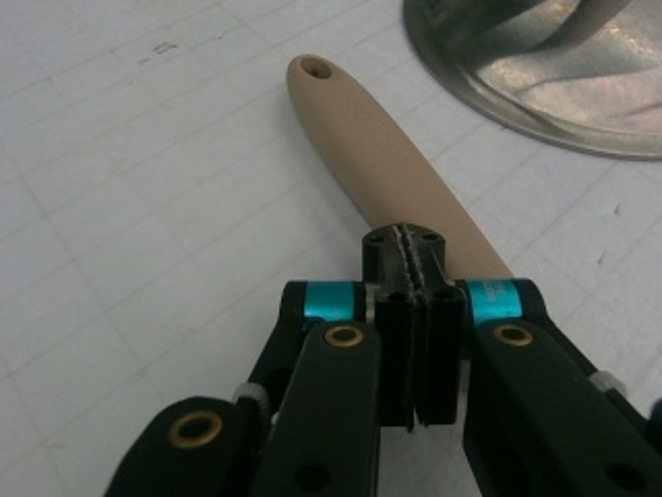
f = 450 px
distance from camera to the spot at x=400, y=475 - 92 millimeters
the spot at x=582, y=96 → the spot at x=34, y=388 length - 173 millimeters
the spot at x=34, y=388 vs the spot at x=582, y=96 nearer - the spot at x=34, y=388
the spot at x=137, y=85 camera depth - 159 millimeters
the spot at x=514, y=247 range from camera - 119 millimeters
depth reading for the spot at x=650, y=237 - 118 millimeters
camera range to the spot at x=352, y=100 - 126 millimeters
